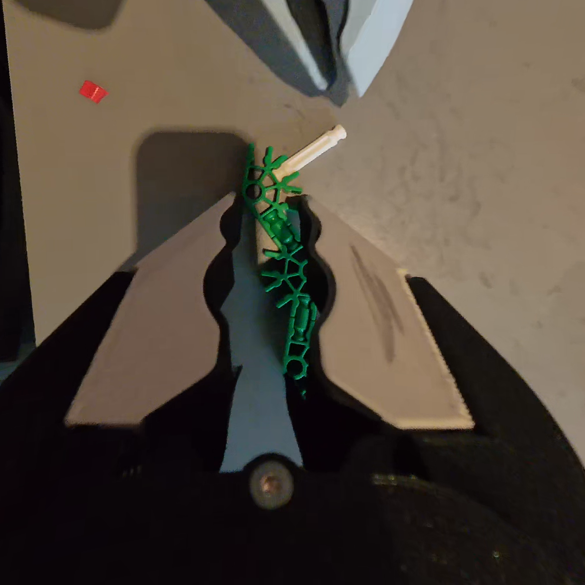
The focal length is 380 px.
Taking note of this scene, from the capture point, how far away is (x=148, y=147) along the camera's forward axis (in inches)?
5.69

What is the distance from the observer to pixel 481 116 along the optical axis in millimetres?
154

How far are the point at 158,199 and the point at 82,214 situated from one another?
0.031 meters

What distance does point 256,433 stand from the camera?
162 millimetres

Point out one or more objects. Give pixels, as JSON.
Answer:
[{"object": "green connector chain", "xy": [287, 278]}]

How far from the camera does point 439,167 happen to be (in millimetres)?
155

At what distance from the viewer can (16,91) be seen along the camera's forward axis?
0.137 metres

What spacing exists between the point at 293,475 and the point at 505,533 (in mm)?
27

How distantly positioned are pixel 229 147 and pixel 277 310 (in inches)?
2.72

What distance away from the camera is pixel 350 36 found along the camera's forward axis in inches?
3.99

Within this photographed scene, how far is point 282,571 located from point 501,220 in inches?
6.08

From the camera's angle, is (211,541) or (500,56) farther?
(500,56)

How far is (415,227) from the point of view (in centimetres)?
15.7

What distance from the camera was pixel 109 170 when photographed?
0.145 metres

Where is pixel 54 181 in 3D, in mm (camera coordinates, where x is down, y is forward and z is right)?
(-46, 143, -96)

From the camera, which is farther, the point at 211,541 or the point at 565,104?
the point at 565,104

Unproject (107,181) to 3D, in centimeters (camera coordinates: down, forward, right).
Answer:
(-4.6, 14.5, -7.5)
